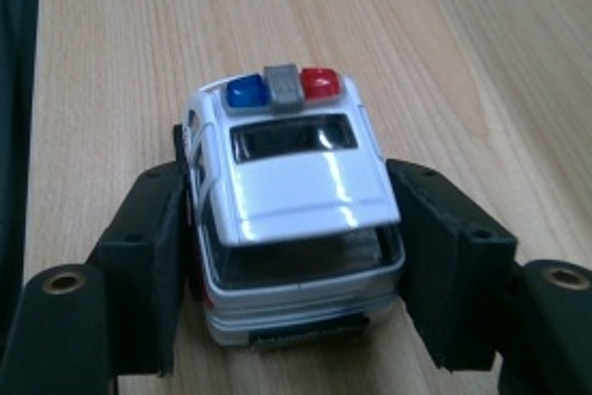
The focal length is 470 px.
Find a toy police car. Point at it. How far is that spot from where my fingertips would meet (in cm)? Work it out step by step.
Where the fingertips would meet: pixel (284, 190), depth: about 11.2 cm
Toy police car: pixel (290, 196), depth: about 6.6 cm
Ahead = object depth - fingertip depth = 6.6 - 11.2 = -4.6 cm
Right of the fingertips: about -0.3 cm
Down from the fingertips: about -0.2 cm
Total distance = sqrt(ahead^2 + right^2 + down^2) = sqrt((-4.6)^2 + (-0.3)^2 + (-0.2)^2) = 4.6 cm
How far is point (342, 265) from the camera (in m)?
0.07
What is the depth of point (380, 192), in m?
0.07
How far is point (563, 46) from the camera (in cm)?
14.5
